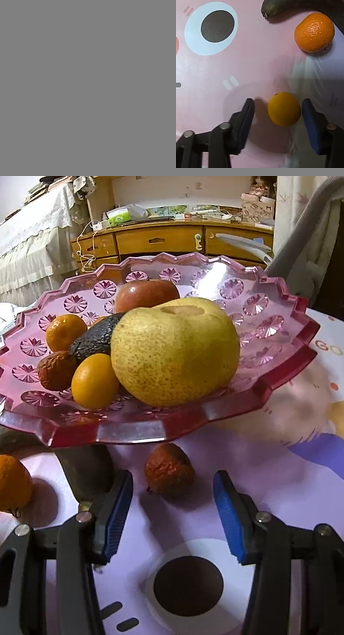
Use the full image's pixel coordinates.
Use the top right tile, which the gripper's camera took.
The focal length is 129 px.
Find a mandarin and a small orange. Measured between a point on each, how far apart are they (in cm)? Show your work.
Mandarin: at (314, 32), depth: about 11.2 cm
Small orange: at (284, 108), depth: about 11.2 cm
Gap across the image: about 7.5 cm
Depth gap = 11.2 - 11.2 = 0.0 cm
Total distance = sqrt(gap across the image^2 + depth gap^2) = sqrt(7.5^2 + 0.0^2) = 7.5 cm
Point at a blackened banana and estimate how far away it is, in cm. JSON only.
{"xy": [308, 0], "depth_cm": 13.2}
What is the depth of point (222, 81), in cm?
12.7
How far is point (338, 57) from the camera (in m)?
0.16
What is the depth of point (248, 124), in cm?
9.3
